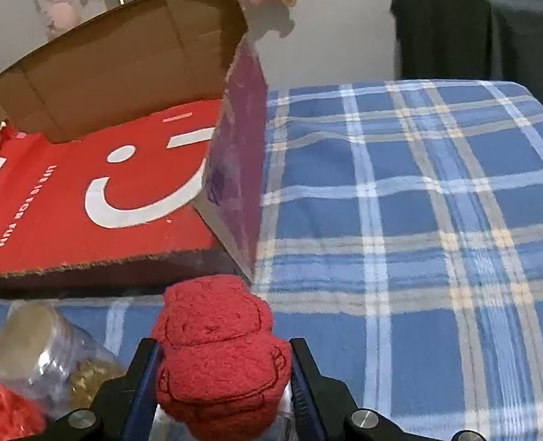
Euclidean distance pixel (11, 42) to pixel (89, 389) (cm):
167.1
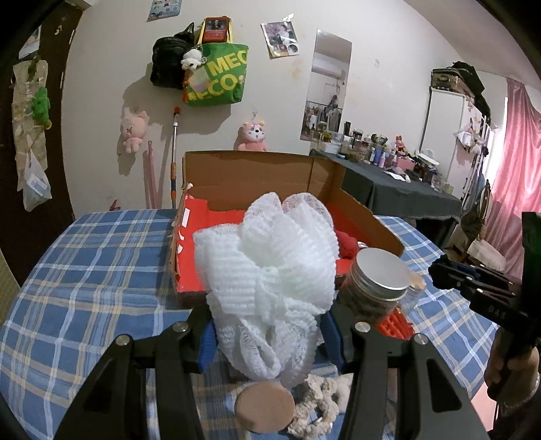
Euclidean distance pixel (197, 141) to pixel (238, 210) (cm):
93.6
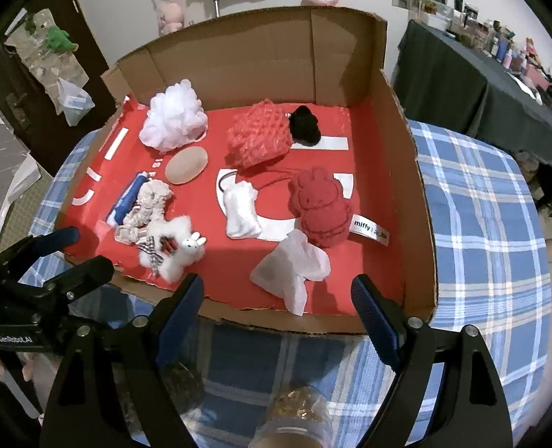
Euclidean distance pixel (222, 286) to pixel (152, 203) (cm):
10.7
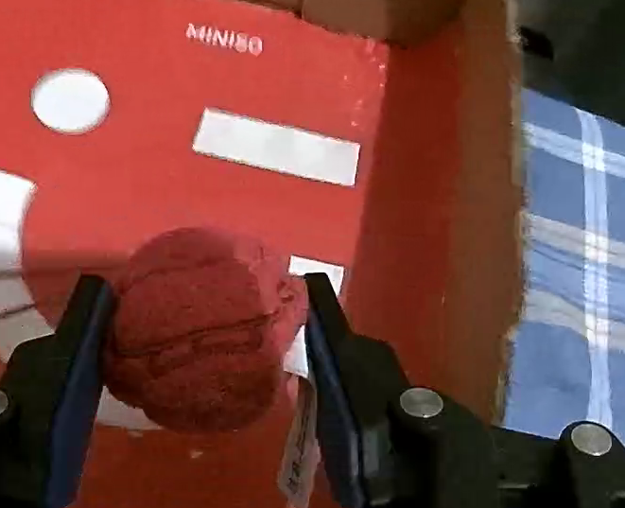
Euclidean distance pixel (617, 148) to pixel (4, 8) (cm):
31.3
